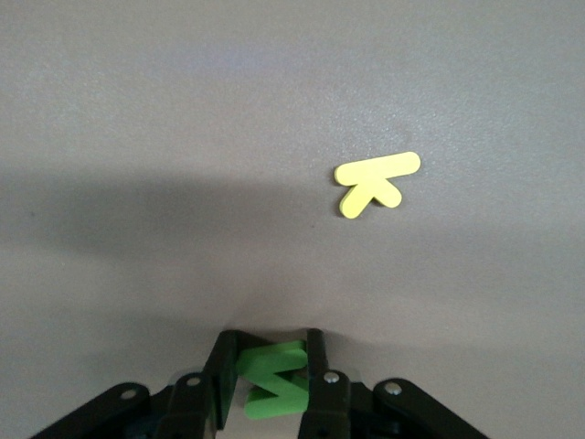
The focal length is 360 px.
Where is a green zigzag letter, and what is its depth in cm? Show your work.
Position in the image: (279, 397)
Edges: (269, 346), (281, 414)
Span in pixels = √((281 - 269)² + (414 - 346)²) = 69 px
Actual span ≈ 3.0 cm
Depth = focal length · actual span / span in pixels = 360 · 3.0 / 69 = 15.7 cm
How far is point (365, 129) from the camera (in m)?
0.145
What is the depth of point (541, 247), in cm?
15.4
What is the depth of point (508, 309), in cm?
15.7
